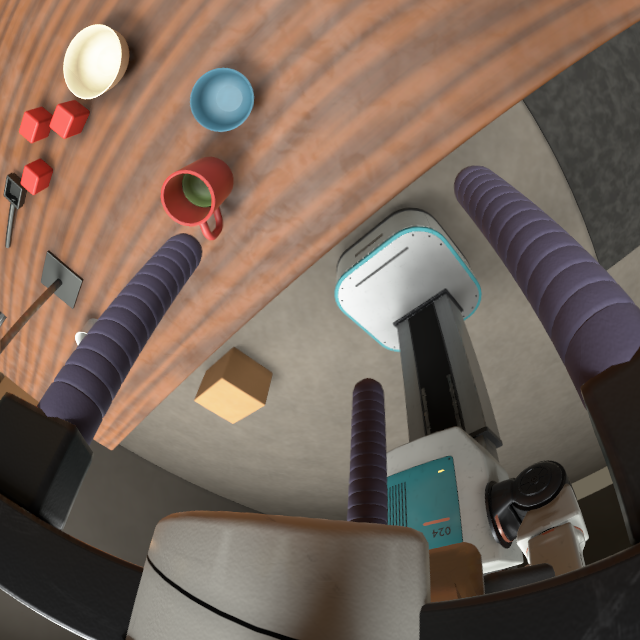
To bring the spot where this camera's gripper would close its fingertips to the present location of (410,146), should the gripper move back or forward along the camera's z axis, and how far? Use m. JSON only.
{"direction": "forward", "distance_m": 0.247}

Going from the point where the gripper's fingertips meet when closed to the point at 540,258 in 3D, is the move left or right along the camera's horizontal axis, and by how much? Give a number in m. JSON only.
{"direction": "right", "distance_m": 0.034}

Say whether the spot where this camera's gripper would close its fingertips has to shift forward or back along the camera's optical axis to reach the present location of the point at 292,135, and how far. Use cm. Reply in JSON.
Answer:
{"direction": "forward", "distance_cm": 25.2}

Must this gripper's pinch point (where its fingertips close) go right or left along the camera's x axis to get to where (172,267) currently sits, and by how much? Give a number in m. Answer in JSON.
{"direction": "left", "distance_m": 0.060}

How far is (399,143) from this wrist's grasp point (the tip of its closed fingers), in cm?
34.0

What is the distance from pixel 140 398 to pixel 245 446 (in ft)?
6.713

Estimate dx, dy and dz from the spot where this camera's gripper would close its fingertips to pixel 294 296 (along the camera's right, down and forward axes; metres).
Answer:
(-0.133, -0.098, 1.479)

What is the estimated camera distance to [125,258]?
535 millimetres

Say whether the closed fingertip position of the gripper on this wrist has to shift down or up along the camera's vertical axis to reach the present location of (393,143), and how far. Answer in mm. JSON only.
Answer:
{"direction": "up", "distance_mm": 214}

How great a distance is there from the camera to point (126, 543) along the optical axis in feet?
8.306

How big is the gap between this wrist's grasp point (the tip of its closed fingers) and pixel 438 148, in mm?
354

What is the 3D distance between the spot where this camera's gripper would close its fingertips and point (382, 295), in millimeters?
1144

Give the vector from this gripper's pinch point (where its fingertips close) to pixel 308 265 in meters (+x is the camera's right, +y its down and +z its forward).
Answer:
(-0.027, -0.070, 0.381)

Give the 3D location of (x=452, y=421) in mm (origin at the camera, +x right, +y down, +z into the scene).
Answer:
(368, 282, 846)

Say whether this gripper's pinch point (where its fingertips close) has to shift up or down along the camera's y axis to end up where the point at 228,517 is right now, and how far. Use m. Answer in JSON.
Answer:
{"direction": "down", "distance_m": 0.043}

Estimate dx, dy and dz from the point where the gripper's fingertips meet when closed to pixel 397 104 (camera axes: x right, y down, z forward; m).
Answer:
(0.089, -0.256, 0.212)

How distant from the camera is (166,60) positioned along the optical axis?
0.320 metres

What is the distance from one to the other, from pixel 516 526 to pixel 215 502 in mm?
4057

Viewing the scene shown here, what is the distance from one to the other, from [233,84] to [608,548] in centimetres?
617.0

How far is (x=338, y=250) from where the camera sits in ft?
4.716
